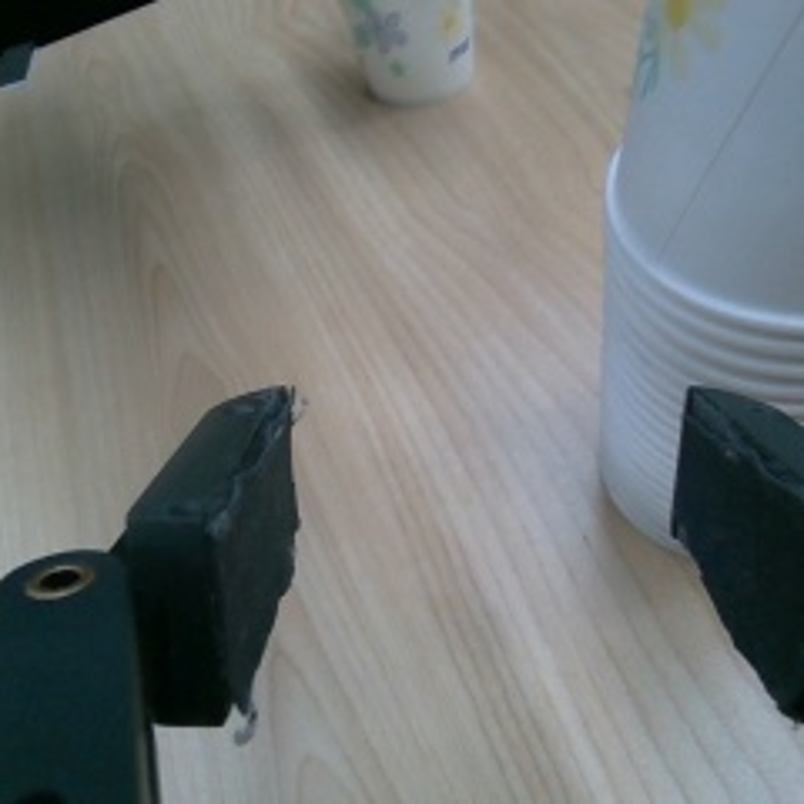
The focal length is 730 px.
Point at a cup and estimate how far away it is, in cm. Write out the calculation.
Pixel: (410, 35)
Edges: (360, 51), (474, 51)
Span in the image = 474 - 360 = 114 px
Actual span ≈ 5.3 cm
Depth = focal length * actual span / span in the image = 730 * 5.3 / 114 = 33.9 cm
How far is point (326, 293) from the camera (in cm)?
29.0
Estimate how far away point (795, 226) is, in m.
0.108
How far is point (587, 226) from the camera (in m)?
0.285
